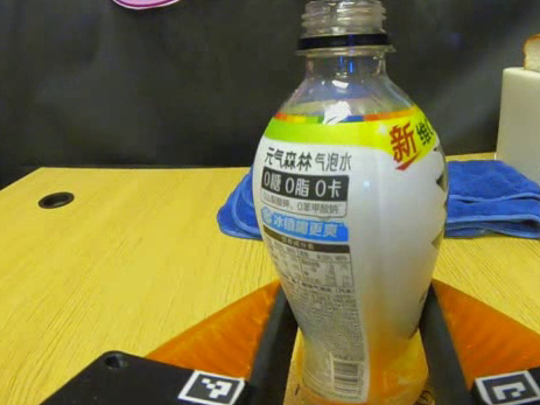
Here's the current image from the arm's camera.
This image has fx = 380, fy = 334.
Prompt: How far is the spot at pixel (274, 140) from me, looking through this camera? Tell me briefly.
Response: I'd estimate 9.6 centimeters.

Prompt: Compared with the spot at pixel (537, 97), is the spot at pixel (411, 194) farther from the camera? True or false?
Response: False.

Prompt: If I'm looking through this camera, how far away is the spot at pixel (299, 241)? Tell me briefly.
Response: 9.6 centimeters.

